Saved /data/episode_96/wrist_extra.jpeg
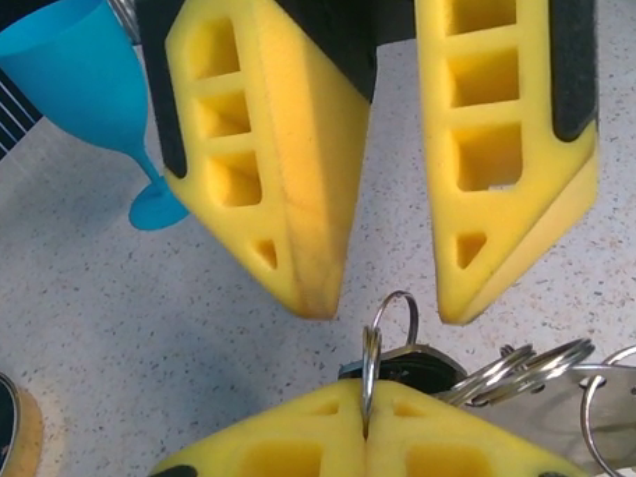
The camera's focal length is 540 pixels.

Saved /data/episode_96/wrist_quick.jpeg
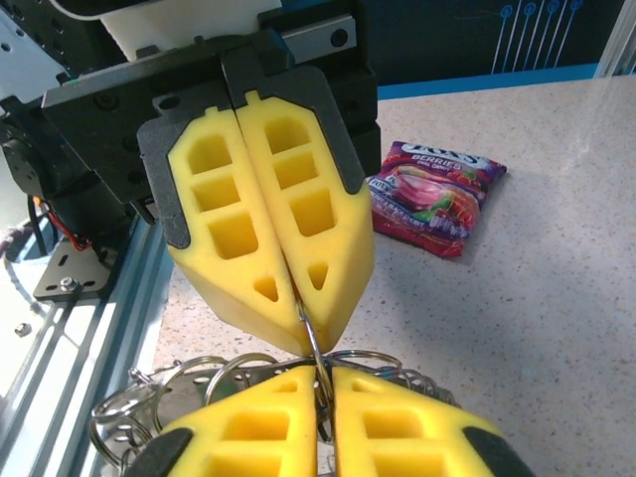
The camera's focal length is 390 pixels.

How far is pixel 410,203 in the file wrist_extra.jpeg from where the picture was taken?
0.373m.
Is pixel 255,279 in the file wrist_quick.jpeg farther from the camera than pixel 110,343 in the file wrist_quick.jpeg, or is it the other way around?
Pixel 110,343 in the file wrist_quick.jpeg.
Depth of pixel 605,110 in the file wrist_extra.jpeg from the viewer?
0.367m.
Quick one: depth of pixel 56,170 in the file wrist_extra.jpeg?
0.587m.
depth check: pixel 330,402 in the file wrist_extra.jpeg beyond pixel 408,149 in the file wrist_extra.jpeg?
No.
